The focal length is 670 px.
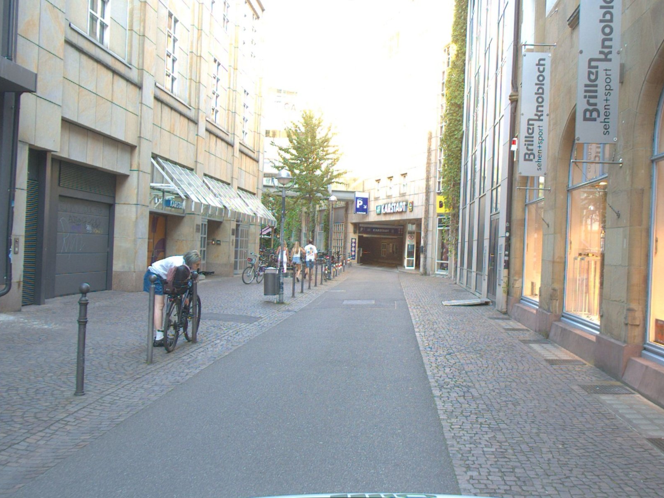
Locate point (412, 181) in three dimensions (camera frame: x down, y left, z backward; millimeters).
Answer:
(-3987, -5008, -41716)

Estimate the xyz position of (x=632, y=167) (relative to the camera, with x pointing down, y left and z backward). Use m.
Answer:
(-0.93, -3.58, -7.89)

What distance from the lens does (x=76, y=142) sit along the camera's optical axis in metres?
15.6

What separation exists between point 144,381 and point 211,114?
20.2 meters

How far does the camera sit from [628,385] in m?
7.43

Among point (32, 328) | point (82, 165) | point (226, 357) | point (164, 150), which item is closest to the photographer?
point (226, 357)

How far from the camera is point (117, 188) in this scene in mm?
18789

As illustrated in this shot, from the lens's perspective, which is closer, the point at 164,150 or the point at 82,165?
the point at 82,165

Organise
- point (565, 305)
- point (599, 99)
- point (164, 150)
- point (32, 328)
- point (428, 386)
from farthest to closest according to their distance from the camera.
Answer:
point (164, 150), point (565, 305), point (32, 328), point (599, 99), point (428, 386)

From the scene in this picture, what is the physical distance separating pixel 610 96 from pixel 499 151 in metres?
10.1

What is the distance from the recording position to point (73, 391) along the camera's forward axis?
22.2 feet

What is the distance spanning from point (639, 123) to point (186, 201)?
18.5m

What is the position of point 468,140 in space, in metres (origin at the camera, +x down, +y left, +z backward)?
(-4.20, -5.56, -27.05)

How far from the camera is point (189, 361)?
8792mm

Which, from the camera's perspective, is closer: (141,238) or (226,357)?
(226,357)

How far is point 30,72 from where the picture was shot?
11746 millimetres

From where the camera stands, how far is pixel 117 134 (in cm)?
1734

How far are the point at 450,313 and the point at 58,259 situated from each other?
9.29 m

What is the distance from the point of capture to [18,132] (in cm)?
1231

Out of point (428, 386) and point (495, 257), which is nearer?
point (428, 386)

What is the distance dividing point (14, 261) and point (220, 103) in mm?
16353

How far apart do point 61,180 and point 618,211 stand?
40.8 feet

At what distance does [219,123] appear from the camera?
90.7ft
